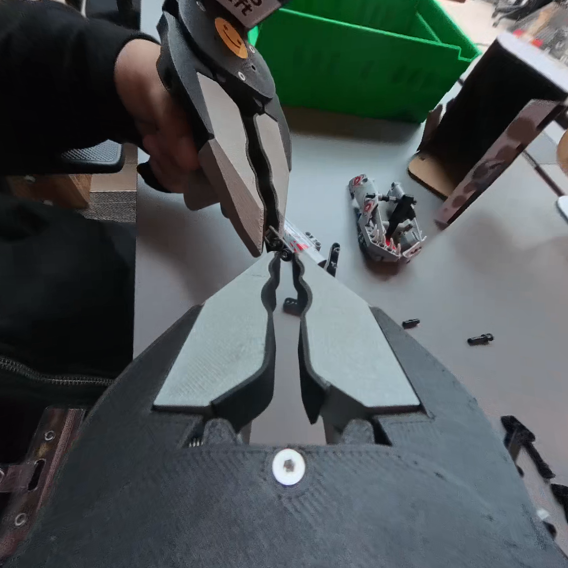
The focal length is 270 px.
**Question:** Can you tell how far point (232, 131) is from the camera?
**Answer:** about 6.0 inches

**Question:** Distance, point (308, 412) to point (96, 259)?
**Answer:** about 8.0 inches

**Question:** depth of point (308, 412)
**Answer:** about 7.7 inches

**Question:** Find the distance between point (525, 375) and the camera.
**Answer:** about 10.0 inches

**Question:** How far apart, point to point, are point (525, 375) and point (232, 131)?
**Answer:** about 12.8 inches

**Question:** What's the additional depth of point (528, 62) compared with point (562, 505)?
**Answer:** about 1.5 inches

